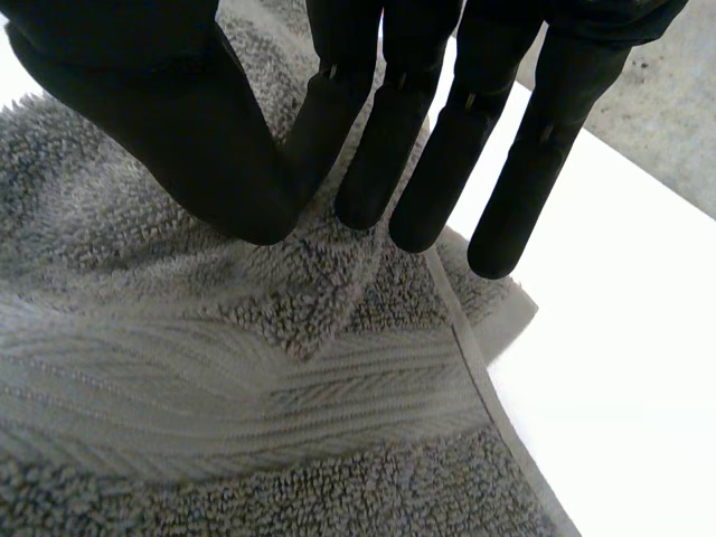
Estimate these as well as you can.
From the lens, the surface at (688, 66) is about 0.414 meters away.
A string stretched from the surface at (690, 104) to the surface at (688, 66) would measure 0.035 meters.
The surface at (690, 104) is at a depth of 0.424 meters.
